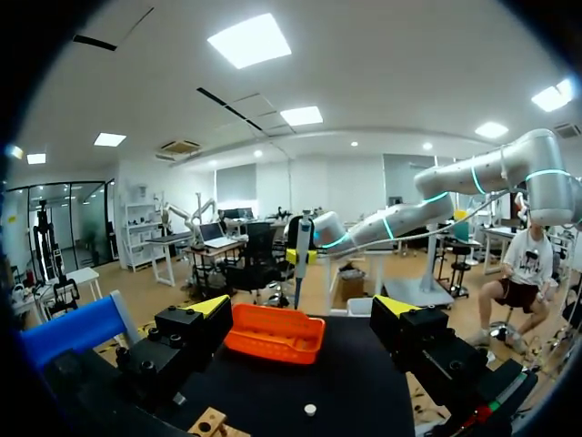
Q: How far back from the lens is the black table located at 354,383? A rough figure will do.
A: 33 cm
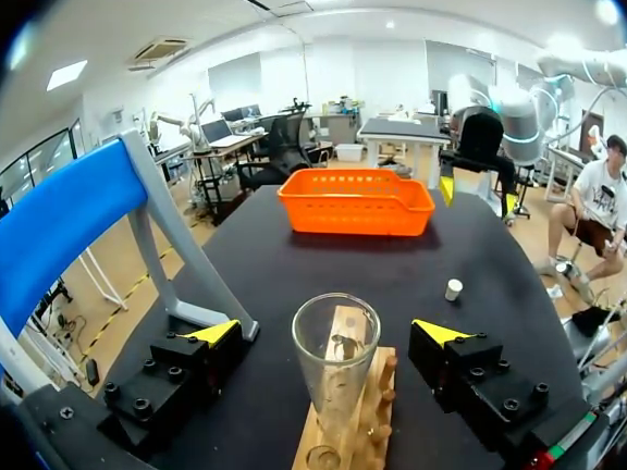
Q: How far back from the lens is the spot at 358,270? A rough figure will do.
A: 36 cm
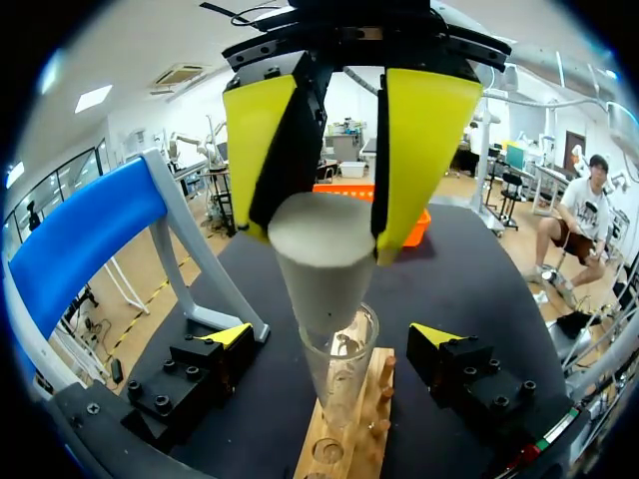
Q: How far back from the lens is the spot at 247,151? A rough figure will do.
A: 7 cm
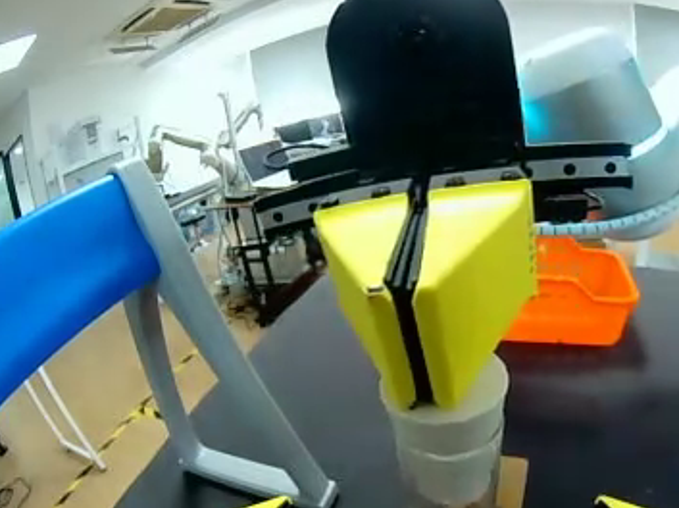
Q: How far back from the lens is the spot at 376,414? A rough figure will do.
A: 36 cm
